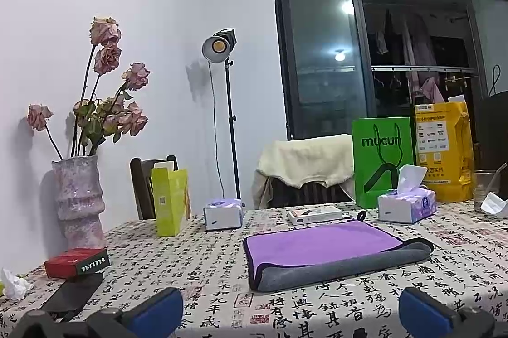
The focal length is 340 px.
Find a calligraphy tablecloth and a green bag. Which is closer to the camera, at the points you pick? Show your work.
Calligraphy tablecloth: pixel (316, 326), depth ≈ 37.2 cm
Green bag: pixel (382, 161), depth ≈ 98.7 cm
Depths: 37.2 < 98.7
Answer: calligraphy tablecloth
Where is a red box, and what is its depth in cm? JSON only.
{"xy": [77, 263], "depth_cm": 54.2}
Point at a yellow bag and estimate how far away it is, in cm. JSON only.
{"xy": [443, 152], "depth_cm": 96.0}
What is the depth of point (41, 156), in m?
0.678
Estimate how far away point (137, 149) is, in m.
1.279
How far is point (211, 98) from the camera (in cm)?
219.7
